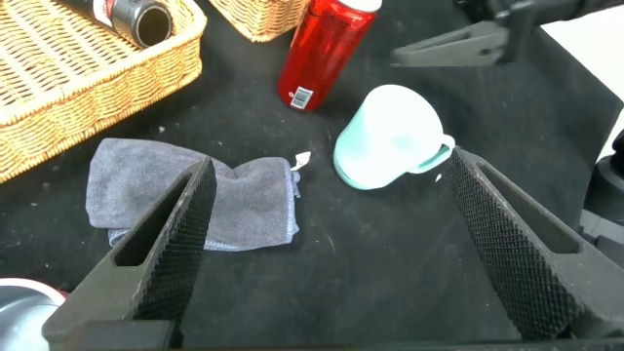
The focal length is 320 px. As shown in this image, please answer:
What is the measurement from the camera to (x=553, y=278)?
74mm

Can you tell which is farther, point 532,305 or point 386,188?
point 386,188

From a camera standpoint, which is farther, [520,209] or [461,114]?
[461,114]

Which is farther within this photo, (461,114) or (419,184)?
(461,114)

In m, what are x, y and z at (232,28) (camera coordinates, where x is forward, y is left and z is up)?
(0.379, 0.089, 0.176)

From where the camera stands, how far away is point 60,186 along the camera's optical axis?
256 mm

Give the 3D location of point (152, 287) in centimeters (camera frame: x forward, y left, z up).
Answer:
(7.1, 3.5, -2.5)

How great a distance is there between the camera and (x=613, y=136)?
54.4 centimetres

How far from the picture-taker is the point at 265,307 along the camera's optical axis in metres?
0.271

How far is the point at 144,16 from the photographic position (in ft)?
0.932

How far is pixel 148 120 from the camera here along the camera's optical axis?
0.983 ft

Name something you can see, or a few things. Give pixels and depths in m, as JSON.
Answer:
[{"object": "bare cloth", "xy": [258, 203], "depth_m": 0.253}]

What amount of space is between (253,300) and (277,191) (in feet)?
0.317

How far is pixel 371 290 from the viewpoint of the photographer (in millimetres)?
303

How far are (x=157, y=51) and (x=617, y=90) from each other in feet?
2.652

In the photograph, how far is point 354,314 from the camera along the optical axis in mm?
288

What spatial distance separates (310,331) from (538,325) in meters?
0.220

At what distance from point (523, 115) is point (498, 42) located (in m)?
0.330
